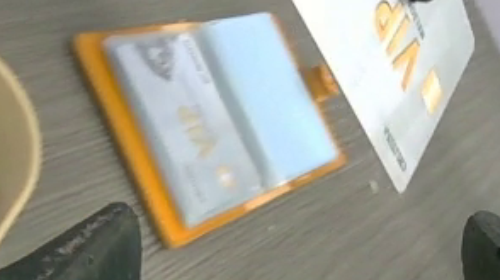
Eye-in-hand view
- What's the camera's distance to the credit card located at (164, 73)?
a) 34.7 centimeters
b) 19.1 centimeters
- a
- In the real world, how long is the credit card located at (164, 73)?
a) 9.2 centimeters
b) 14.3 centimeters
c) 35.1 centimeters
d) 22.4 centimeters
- a
